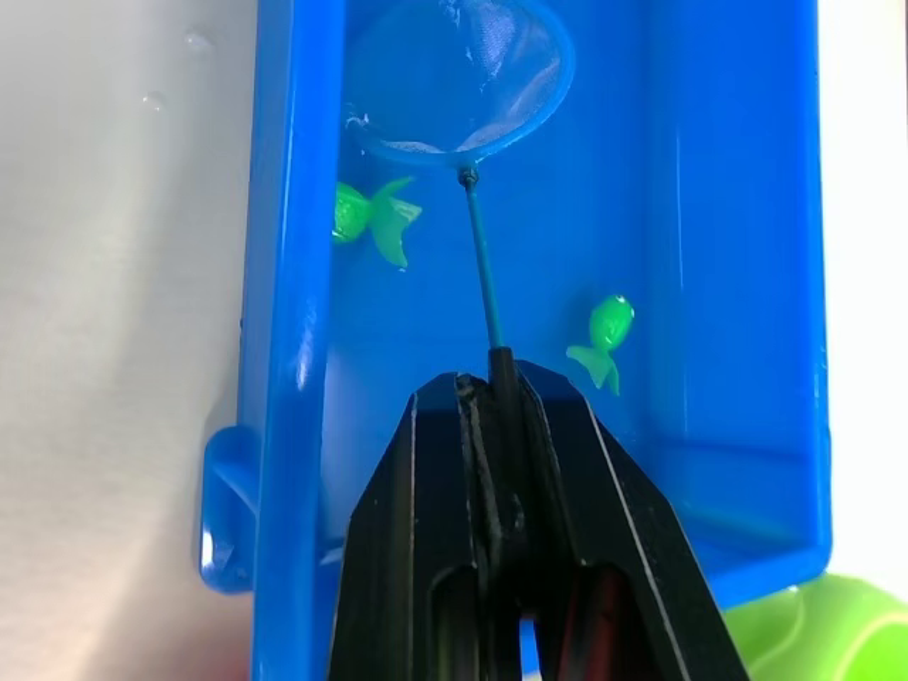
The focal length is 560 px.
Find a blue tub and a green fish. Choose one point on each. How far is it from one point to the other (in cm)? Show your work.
Blue tub: at (678, 156), depth ≈ 24.2 cm
Green fish: at (613, 315), depth ≈ 22.1 cm
Difference in the image plane ≈ 7.9 cm
Depth difference = 24.2 - 22.1 = 2.1 cm
Straight-line distance = √(difference in the image plane² + depth difference²) = √(7.9² + 2.1²) = 8.2 cm
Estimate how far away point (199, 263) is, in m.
0.167
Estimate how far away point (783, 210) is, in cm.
20.8
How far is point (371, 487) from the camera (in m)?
0.065
